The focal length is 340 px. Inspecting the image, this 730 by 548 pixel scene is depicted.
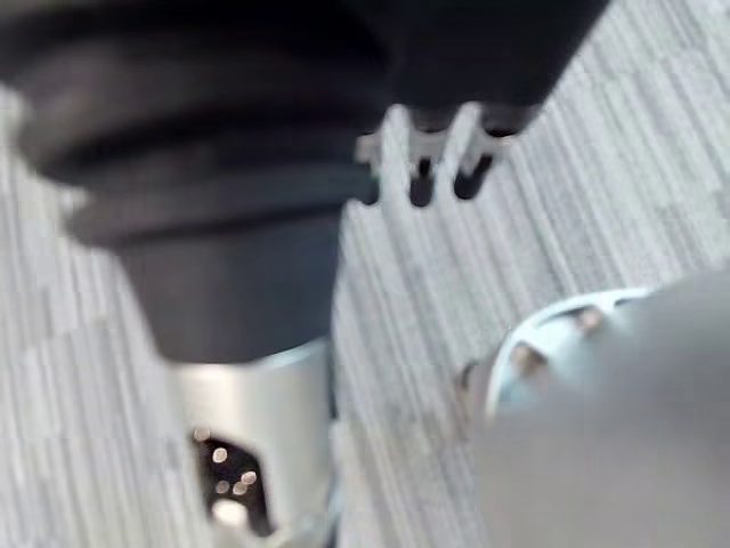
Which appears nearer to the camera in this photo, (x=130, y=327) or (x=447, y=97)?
(x=447, y=97)

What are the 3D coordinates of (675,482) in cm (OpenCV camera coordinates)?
(12.5, 7.8, 13.1)

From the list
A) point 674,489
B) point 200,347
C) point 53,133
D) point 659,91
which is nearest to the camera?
point 53,133

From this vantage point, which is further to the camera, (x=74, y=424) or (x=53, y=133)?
(x=74, y=424)

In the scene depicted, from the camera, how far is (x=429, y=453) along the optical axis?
1.836ft

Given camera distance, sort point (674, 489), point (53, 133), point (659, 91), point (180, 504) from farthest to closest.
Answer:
point (180, 504), point (659, 91), point (674, 489), point (53, 133)

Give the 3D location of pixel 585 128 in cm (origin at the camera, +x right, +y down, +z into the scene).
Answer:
(37.2, -25.4, 55.7)

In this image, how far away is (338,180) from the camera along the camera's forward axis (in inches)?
2.05

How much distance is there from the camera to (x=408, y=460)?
0.568m

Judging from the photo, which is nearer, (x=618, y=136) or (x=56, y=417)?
(x=618, y=136)

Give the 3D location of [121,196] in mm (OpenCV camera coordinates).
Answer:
(-47, -18, 69)

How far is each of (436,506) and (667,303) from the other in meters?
0.489

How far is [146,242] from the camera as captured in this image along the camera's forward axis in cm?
7.3

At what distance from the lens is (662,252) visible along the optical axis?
19.44 inches

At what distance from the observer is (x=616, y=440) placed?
168 millimetres

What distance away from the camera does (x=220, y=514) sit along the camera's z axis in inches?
4.37

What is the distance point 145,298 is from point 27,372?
41.45 inches

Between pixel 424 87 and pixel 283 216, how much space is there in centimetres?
3.4

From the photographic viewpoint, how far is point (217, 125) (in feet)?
0.202

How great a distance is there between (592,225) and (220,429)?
605 millimetres

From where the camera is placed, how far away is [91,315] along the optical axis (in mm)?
771

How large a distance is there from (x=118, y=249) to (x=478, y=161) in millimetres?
147

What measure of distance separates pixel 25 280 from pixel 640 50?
1.380m
